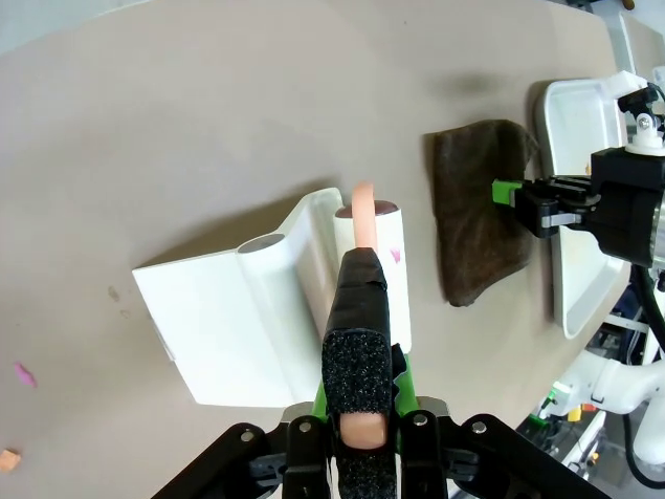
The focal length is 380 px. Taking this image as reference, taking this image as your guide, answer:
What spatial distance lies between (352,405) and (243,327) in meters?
0.118

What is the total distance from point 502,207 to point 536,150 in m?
0.115

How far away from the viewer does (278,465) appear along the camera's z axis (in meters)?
0.090

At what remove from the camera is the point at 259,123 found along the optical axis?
24.0 centimetres

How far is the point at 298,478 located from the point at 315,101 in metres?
0.241

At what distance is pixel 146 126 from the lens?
0.203 m

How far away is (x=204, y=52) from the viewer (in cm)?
21.3

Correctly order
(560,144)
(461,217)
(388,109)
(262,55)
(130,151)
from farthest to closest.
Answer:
(560,144), (461,217), (388,109), (262,55), (130,151)

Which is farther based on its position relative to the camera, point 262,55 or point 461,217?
point 461,217

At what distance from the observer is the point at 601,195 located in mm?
243

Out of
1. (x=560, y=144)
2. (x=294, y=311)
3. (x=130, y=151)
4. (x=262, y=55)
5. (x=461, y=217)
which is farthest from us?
(x=560, y=144)

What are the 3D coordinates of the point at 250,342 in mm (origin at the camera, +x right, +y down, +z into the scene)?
(-45, 51, 201)

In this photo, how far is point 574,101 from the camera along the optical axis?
0.453m

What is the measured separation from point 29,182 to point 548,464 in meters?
0.267

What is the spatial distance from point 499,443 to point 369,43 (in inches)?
11.30

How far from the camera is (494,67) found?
354 millimetres

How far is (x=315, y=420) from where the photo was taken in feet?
0.317

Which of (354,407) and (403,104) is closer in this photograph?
(354,407)

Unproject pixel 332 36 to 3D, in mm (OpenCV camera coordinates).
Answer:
(0, -161, 256)

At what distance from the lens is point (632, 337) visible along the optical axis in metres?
1.833

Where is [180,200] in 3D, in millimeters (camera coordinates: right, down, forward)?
(-94, -30, 222)

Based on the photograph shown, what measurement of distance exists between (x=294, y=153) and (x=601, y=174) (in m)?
0.235

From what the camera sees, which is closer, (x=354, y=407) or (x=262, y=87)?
(x=354, y=407)
